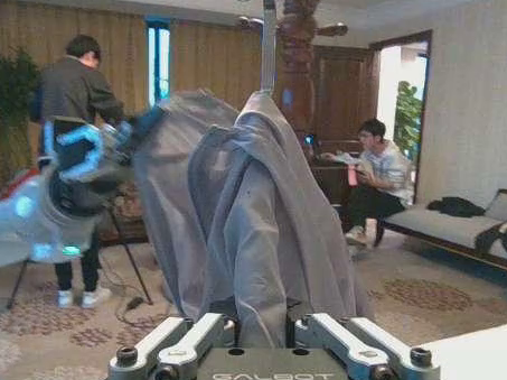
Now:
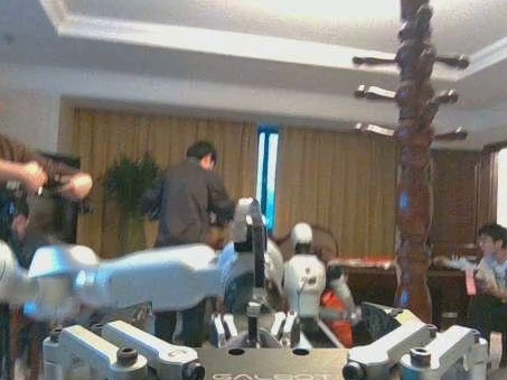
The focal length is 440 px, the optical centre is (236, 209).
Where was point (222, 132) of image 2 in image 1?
[106, 26]
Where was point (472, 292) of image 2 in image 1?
[354, 183]
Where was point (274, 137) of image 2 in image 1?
[165, 32]
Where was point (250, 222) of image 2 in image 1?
moved
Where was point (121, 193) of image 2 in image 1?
out of view
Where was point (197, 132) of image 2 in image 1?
[77, 25]
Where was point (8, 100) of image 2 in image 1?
out of view
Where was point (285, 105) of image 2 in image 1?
out of view
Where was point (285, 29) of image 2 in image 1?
out of view
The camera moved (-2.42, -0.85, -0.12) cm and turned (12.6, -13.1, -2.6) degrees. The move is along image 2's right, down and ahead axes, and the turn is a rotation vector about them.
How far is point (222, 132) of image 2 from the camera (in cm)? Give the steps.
Match in image 1: (106, 26)
Lens distortion: small
Corrected for the turn = (106, 26) rotated by (-12.6, 13.1, 2.6) degrees = (221, 133)
Shift in x = 221 - 222 = -1 px, too small to triangulate
Depth by eye ~ 517.8 cm
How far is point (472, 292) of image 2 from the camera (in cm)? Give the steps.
Match in image 1: (354, 183)
Lens distortion: small
Corrected for the turn = (354, 183) rotated by (-12.6, 13.1, 2.6) degrees = (473, 292)
Shift in x = 473 - 472 = 1 px, too small to triangulate
Depth by eye ~ 343.2 cm
